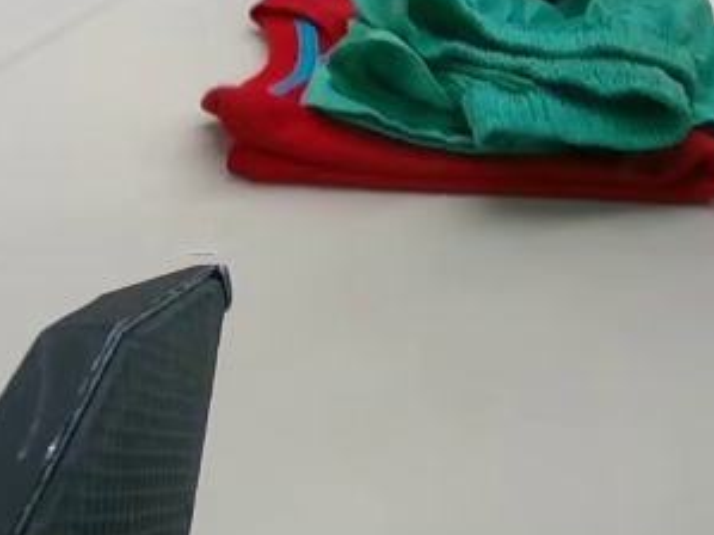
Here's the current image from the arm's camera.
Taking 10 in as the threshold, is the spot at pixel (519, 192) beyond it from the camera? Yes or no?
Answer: Yes.
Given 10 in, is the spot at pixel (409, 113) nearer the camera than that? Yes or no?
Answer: No.
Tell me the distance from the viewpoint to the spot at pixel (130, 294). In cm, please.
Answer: 9.2 cm.
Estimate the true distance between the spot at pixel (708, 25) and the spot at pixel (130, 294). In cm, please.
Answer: 39.6 cm.
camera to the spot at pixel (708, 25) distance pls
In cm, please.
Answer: 42.2 cm.
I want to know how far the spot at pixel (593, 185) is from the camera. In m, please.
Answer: 0.378 m.
